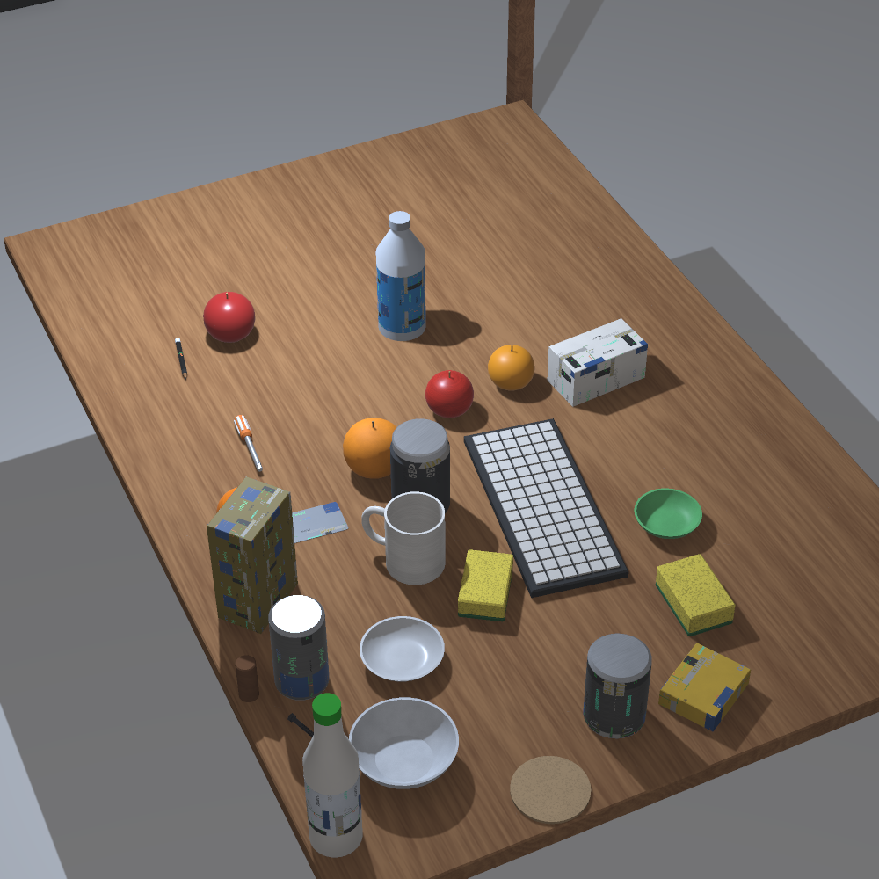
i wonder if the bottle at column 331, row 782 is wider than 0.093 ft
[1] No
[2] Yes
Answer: 2
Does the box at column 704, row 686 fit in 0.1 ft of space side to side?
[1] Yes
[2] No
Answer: 2
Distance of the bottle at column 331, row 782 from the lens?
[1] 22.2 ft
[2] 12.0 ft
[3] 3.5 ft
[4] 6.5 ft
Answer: 4
